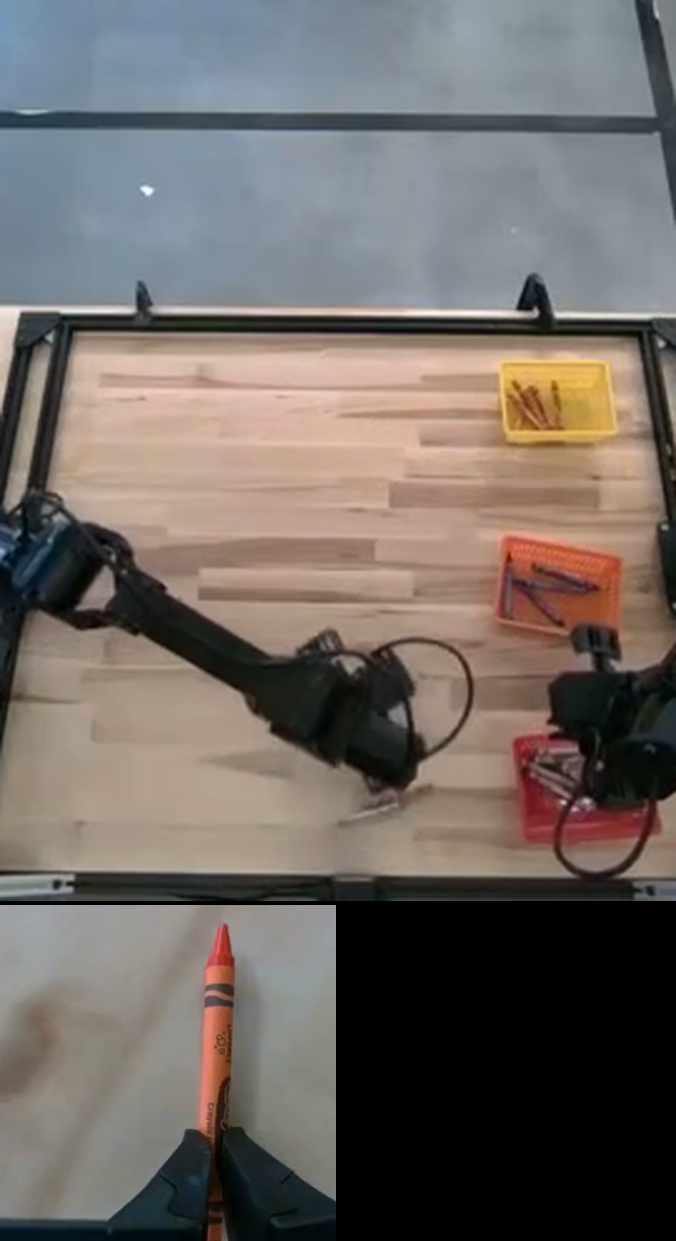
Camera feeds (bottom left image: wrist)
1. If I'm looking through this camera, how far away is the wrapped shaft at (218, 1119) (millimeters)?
102 millimeters
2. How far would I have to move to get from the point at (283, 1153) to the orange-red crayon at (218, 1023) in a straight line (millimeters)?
43 millimeters
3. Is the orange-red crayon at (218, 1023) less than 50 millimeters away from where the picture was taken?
No
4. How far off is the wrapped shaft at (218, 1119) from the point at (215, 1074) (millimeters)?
12 millimeters
